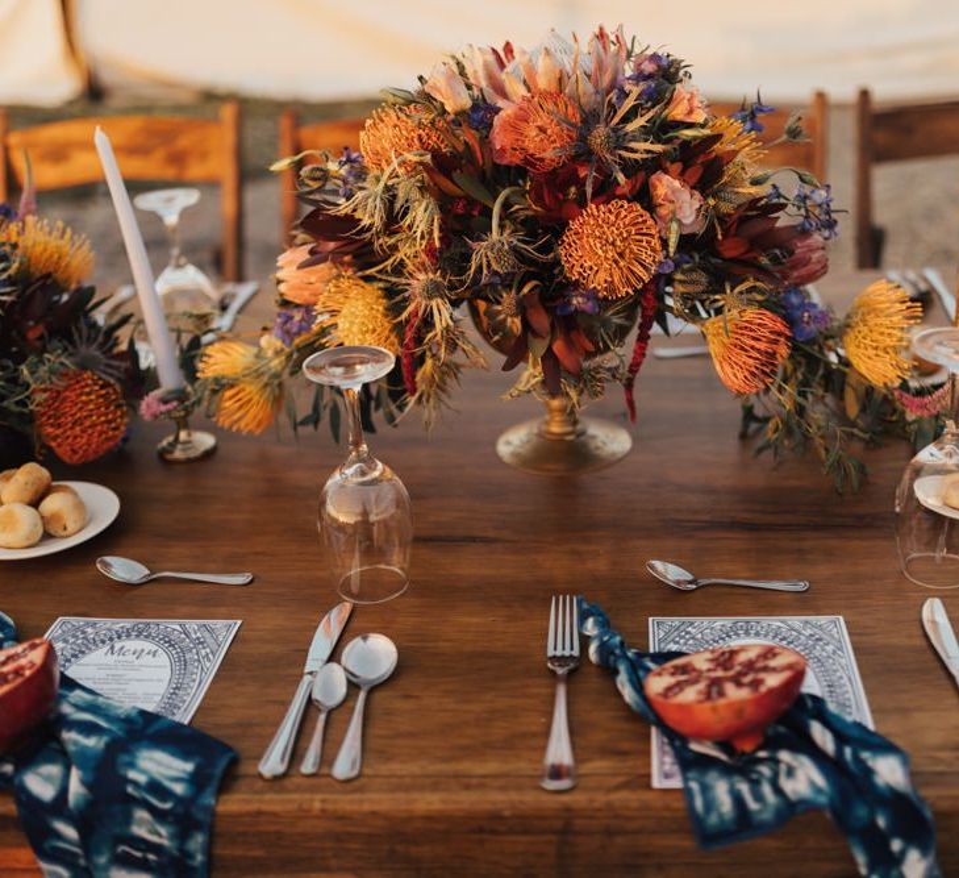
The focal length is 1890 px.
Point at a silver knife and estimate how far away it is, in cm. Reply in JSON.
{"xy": [301, 695], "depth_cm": 148.5}
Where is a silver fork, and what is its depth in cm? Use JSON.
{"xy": [561, 669], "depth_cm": 149.9}
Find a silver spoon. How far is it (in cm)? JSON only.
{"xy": [695, 583], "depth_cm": 161.3}
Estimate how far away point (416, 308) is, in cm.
165.7
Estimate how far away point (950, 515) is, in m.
1.615
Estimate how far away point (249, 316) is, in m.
2.290
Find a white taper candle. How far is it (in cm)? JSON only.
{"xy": [141, 270], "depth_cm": 183.8}
